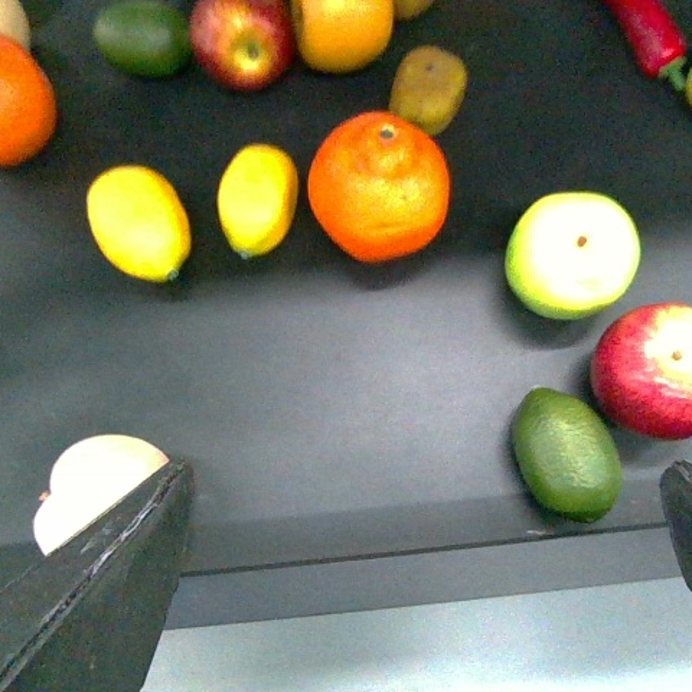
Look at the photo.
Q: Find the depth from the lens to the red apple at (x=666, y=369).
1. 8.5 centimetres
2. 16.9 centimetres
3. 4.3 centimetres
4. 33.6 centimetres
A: 4
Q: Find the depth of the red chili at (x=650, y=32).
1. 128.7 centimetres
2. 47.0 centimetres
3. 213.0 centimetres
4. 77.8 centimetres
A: 2
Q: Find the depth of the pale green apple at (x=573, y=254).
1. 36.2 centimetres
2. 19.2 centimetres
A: 1
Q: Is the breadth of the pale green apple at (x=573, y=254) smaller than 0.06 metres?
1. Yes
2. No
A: 2
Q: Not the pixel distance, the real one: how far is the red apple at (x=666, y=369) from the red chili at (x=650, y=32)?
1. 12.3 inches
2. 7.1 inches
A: 1
